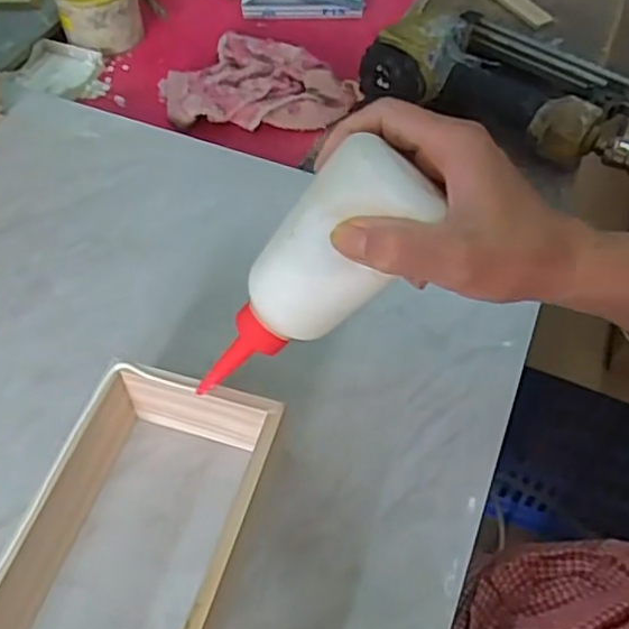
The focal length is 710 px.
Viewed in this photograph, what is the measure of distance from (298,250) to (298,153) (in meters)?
0.31

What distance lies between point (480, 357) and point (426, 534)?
122 millimetres

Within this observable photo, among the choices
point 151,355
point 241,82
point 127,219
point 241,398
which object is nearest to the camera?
point 241,398

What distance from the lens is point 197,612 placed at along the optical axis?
323 millimetres

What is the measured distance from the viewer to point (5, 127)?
59.6cm

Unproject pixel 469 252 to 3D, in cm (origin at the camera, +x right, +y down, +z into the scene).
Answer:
(6.7, -2.7, 30.6)

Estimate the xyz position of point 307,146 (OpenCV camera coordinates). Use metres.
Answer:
(-0.006, -0.149, 0.615)

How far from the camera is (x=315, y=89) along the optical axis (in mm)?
613

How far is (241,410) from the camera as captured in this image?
0.38 metres

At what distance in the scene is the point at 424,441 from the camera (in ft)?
1.41

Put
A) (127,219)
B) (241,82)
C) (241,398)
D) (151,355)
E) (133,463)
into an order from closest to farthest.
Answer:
1. (241,398)
2. (133,463)
3. (151,355)
4. (127,219)
5. (241,82)

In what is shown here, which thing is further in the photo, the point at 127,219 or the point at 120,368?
the point at 127,219

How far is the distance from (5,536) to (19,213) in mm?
250

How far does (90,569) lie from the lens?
1.264 ft

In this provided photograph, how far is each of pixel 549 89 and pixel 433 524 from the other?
0.39 meters

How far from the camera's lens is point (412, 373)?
1.496ft

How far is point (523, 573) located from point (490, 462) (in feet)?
0.24

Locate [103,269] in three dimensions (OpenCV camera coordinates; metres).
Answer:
(-0.153, -0.033, 0.511)

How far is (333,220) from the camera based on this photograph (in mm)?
315

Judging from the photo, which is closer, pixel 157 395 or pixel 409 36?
pixel 157 395

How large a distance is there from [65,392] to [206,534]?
5.13 inches

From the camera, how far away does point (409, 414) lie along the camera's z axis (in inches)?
17.39
